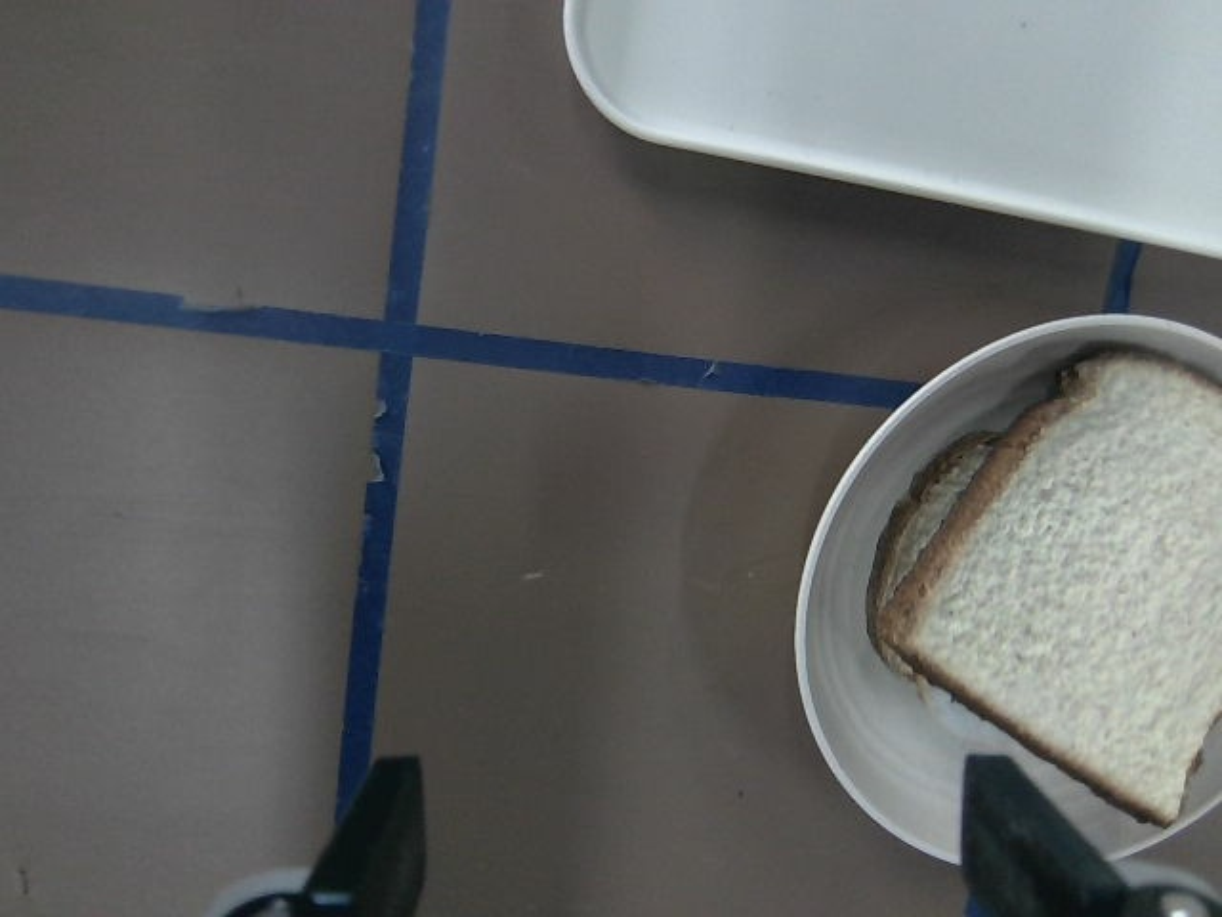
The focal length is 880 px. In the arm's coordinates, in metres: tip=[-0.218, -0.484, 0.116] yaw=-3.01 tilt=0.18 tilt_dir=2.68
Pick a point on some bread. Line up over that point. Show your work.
Bread: pixel (1058, 602)
Where the gripper would land: (593, 557)
Error right in the image ≈ 0.136 m
Error up in the image ≈ -0.008 m
Image right, in the arm's axes = (cos(yaw), sin(yaw)) = (cos(-3.01), sin(-3.01)) = (-0.991, -0.131)
Image up, in the arm's axes = (-sin(yaw), cos(yaw)) = (0.131, -0.991)
Move = error right · image right + error up · image up = 0.136 · (-0.991, -0.131) + (-0.008) · (0.131, -0.991) = (-0.136, -0.010) m
New position = tip + move = (-0.218, -0.484) + (-0.136, -0.010) = (-0.354, -0.494) m
Distance to move = √((-0.136)² + (-0.010)²) = 0.136 m
Lined up before moving (within 0.02 m)? 0.136 ≥ 0.02, so no
